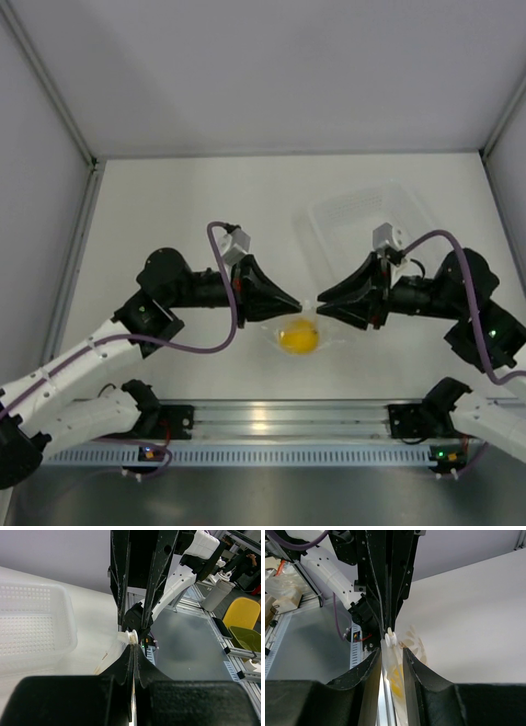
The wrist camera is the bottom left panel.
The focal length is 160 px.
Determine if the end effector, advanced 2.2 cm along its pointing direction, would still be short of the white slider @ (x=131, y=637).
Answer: No
